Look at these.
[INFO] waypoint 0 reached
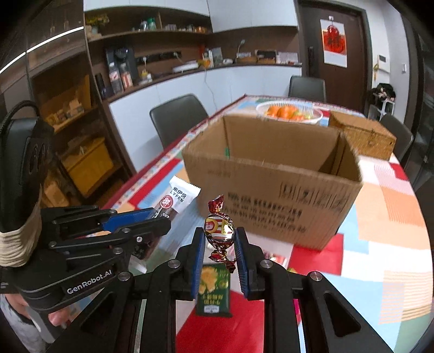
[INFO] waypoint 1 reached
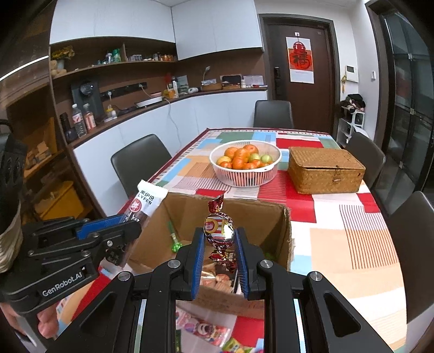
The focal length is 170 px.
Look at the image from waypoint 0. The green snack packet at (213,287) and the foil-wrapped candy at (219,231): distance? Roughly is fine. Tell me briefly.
I'd say 0.15m.
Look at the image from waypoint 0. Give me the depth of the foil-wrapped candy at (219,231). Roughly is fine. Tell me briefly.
Close to 0.11m.
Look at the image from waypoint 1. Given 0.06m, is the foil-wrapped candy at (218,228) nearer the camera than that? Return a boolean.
false
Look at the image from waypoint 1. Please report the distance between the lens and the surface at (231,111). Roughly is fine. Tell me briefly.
It's about 1.80m away.
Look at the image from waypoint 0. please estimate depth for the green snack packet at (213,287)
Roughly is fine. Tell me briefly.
Roughly 0.21m.
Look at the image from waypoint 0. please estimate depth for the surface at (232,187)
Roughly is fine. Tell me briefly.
Its depth is about 0.21m.
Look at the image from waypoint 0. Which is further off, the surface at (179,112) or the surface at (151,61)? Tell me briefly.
My answer is the surface at (151,61).
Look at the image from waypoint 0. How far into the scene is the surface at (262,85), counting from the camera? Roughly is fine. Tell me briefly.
1.64m.
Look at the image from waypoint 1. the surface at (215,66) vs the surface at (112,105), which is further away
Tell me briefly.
The surface at (215,66) sits farther back.
